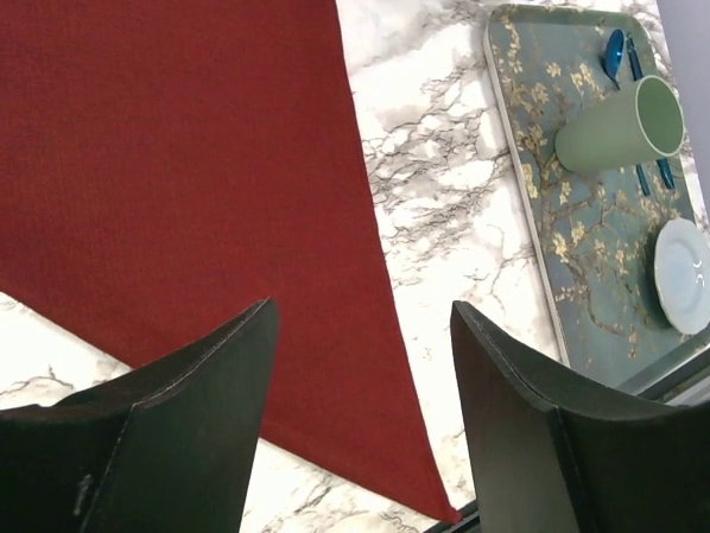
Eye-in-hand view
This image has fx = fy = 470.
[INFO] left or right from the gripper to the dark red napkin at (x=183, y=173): left
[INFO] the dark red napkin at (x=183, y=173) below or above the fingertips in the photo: above
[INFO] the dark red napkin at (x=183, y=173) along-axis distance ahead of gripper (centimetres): 17
